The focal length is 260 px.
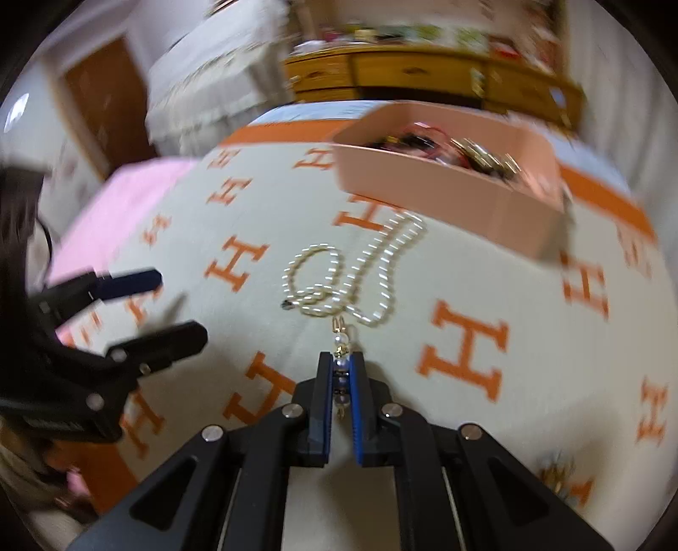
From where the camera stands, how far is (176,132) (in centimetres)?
129.2

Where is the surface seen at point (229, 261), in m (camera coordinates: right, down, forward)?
(-0.088, -0.024, 0.192)

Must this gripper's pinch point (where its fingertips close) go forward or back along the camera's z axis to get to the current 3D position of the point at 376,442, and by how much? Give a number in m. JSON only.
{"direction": "back", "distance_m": 0.060}

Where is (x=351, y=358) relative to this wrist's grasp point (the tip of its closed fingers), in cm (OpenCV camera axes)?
(0.4, -0.7, -1.5)

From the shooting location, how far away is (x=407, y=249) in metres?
0.165

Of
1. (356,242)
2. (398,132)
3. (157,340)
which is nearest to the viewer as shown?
(157,340)

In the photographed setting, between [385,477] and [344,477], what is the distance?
0.064 feet

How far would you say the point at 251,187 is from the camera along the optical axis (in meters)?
0.249

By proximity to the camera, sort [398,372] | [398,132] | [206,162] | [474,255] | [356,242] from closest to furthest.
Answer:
[398,372]
[474,255]
[356,242]
[398,132]
[206,162]

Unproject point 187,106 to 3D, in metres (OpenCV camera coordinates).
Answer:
(-0.949, -1.148, 1.085)

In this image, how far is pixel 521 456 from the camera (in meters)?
0.085

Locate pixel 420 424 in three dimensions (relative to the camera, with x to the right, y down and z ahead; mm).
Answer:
(25, 42, 71)

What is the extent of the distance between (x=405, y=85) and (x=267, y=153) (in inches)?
30.44

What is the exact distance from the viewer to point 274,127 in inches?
13.91

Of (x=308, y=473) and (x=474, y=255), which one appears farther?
(x=474, y=255)

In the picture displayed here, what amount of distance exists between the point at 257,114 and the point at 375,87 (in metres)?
0.578

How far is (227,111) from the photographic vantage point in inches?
40.40

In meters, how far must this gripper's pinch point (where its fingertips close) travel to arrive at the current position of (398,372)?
0.029

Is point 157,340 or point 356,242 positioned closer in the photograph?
point 157,340

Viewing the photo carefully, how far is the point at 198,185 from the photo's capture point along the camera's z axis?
29.3 centimetres

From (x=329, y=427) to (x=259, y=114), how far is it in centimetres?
133.1

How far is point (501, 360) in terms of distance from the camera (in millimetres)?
115

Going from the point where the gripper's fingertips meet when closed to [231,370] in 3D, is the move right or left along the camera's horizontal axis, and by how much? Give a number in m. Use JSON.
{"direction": "left", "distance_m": 0.066}

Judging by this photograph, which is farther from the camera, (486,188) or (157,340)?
(486,188)

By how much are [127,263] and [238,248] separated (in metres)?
0.182

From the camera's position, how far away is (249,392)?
0.132 meters

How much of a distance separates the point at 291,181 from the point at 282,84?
44.96 inches
